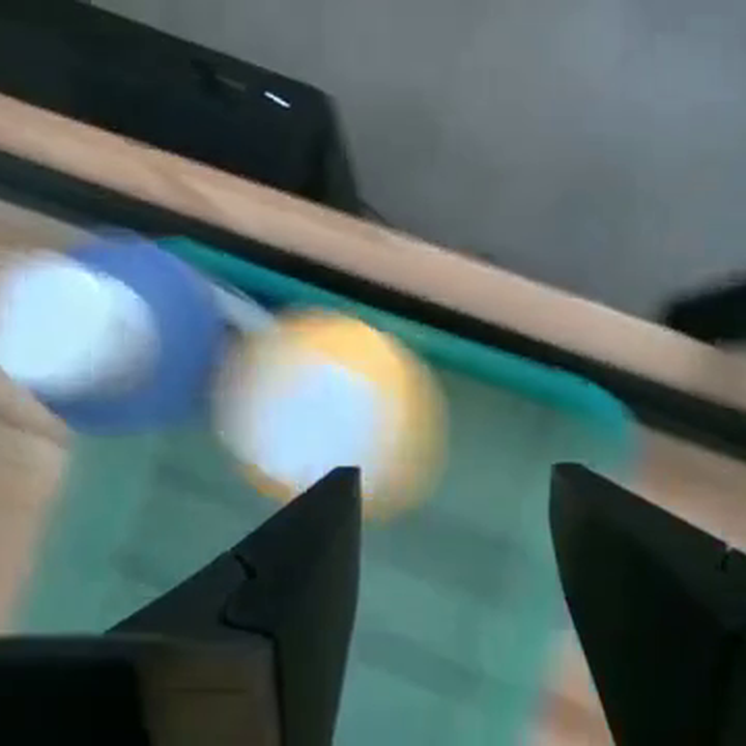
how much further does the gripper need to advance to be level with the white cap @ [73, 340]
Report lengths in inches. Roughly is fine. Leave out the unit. 1
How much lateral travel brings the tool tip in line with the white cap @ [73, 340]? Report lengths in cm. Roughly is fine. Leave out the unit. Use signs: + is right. -8
